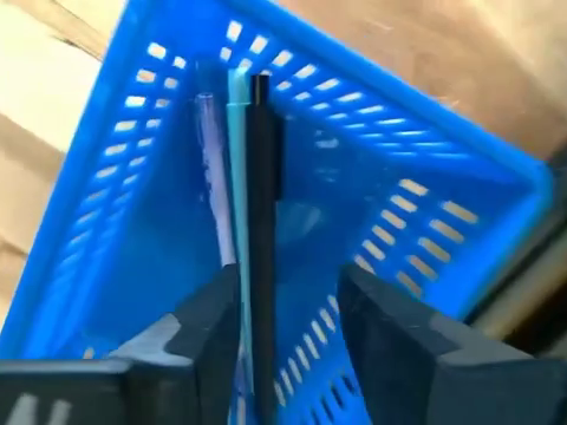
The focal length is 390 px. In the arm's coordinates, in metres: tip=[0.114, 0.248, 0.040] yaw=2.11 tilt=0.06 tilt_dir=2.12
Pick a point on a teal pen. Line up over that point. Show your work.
Teal pen: pixel (240, 177)
Spot straight below the gripper: (277, 215)
Error right in the image: about -0.015 m
Error up in the image: about 0.023 m
Image right, in the arm's axes = (cos(yaw), sin(yaw)) = (cos(2.11), sin(2.11)) = (-0.513, 0.858)
Image up, in the arm's axes = (-sin(yaw), cos(yaw)) = (-0.858, -0.513)
Move = error right * image right + error up * image up = -0.015 * (-0.513, 0.858) + 0.023 * (-0.858, -0.513) = (-0.012, -0.025) m
New position = tip + move = (0.114, 0.248) + (-0.012, -0.025) = (0.102, 0.223) m
Length of the move = sqrt((-0.012)^2 + (-0.025)^2) = 0.028 m
Lined up before moving (within 0.02 m)? 0.028 >= 0.02, so no
